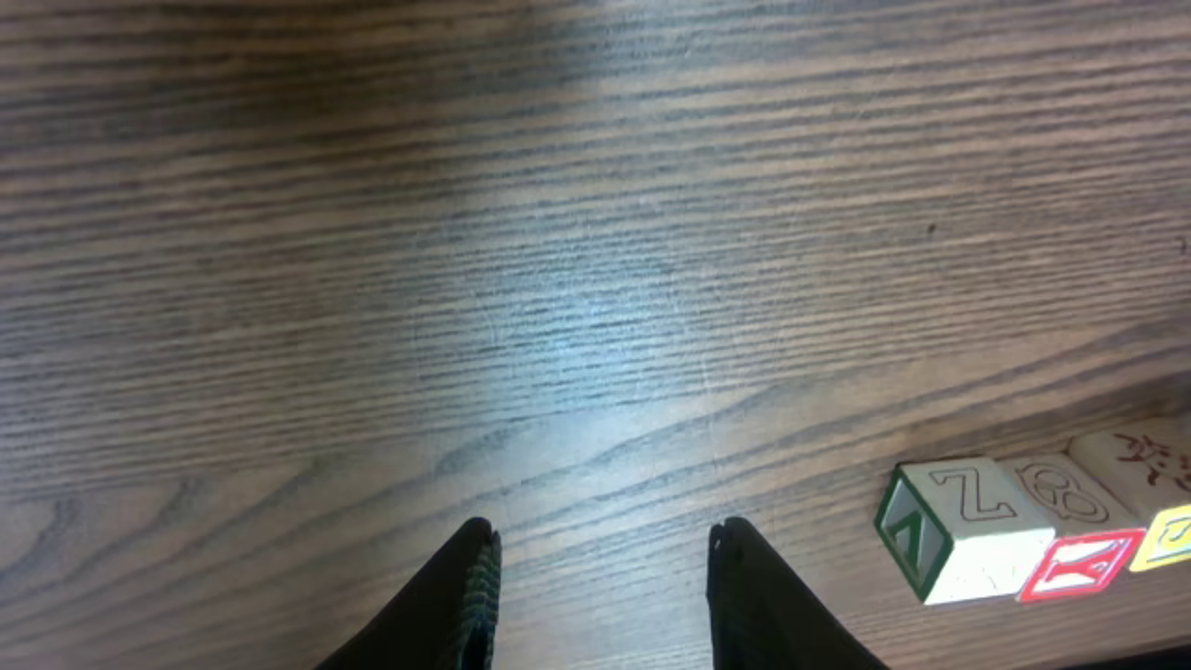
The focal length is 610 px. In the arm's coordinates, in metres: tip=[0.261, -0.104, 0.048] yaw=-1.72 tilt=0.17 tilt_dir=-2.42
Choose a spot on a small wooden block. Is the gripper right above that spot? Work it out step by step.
Small wooden block: pixel (964, 533)
Spot straight below the gripper: (563, 344)
Gap right in the image ≈ 0.107 m
Gap up in the image ≈ -0.052 m
Image right, in the arm's axes = (cos(yaw), sin(yaw)) = (cos(-1.72), sin(-1.72)) = (-0.149, -0.989)
Image up, in the arm's axes = (-sin(yaw), cos(yaw)) = (0.989, -0.149)
Move = gap right · image right + gap up · image up = 0.107 · (-0.149, -0.989) + (-0.052) · (0.989, -0.149) = (-0.067, -0.098) m
New position = tip + move = (0.261, -0.104) + (-0.067, -0.098) = (0.194, -0.202) m
Length of the move = √((-0.067)² + (-0.098)²) = 0.119 m
Lined up (within 0.02 m)? 0.119 ≥ 0.02, so no
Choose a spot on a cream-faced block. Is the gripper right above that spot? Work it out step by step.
Cream-faced block: pixel (1098, 529)
Spot straight below the gripper: (563, 344)
Gap right in the image ≈ 0.148 m
Gap up in the image ≈ -0.054 m
Image right, in the arm's axes = (cos(yaw), sin(yaw)) = (cos(-1.72), sin(-1.72)) = (-0.149, -0.989)
Image up, in the arm's axes = (-sin(yaw), cos(yaw)) = (0.989, -0.149)
Move = gap right · image right + gap up · image up = 0.148 · (-0.149, -0.989) + (-0.054) · (0.989, -0.149) = (-0.075, -0.138) m
New position = tip + move = (0.261, -0.104) + (-0.075, -0.138) = (0.186, -0.242) m
Length of the move = √((-0.075)² + (-0.138)²) = 0.157 m
Lined up (within 0.02 m)? 0.157 ≥ 0.02, so no
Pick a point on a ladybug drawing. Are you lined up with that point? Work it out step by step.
Ladybug drawing: pixel (1147, 449)
Spot straight below the gripper: (563, 344)
Gap right in the image ≈ 0.179 m
Gap up in the image ≈ -0.046 m
Image right, in the arm's axes = (cos(yaw), sin(yaw)) = (cos(-1.72), sin(-1.72)) = (-0.149, -0.989)
Image up, in the arm's axes = (-sin(yaw), cos(yaw)) = (0.989, -0.149)
Move = gap right · image right + gap up · image up = 0.179 · (-0.149, -0.989) + (-0.046) · (0.989, -0.149) = (-0.072, -0.170) m
New position = tip + move = (0.261, -0.104) + (-0.072, -0.170) = (0.189, -0.274) m
Length of the move = √((-0.072)² + (-0.170)²) = 0.185 m
Lined up (within 0.02 m)? 0.185 ≥ 0.02, so no
